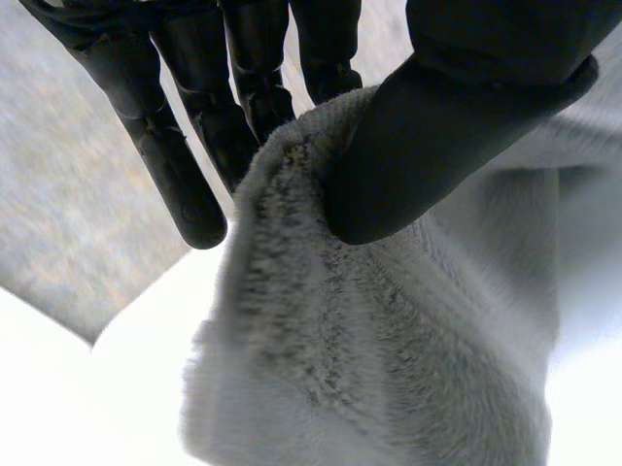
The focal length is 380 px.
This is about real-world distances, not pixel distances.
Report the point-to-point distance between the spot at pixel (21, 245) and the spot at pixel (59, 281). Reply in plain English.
A straight line from the spot at pixel (21, 245) to the spot at pixel (59, 281) would be 8 cm long.
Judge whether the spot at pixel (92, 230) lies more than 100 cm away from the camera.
No.
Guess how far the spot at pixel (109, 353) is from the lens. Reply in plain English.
Looking through the camera, the spot at pixel (109, 353) is about 60 cm away.
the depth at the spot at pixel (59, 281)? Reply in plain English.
From the lens, the spot at pixel (59, 281) is about 62 cm away.
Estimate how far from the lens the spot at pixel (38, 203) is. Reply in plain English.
The range from the camera to the spot at pixel (38, 203) is 57 cm.
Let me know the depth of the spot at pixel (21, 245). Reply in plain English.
Relative to the camera, the spot at pixel (21, 245) sits at a depth of 58 cm.
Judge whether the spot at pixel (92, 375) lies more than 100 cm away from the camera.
No.
